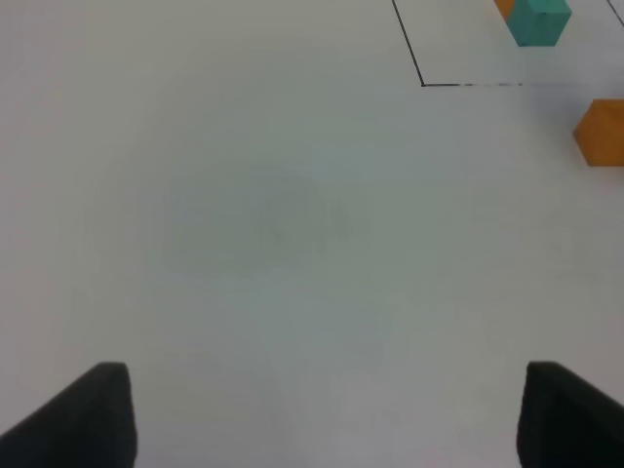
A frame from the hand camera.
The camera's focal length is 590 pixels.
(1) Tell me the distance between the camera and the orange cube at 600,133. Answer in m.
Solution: 0.480 meters
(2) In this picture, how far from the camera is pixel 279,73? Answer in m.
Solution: 0.514 meters
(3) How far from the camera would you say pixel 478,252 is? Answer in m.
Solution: 0.432 meters
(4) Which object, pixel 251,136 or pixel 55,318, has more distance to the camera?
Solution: pixel 251,136
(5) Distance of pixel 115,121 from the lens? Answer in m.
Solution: 0.462 meters
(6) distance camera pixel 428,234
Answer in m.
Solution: 0.436 meters
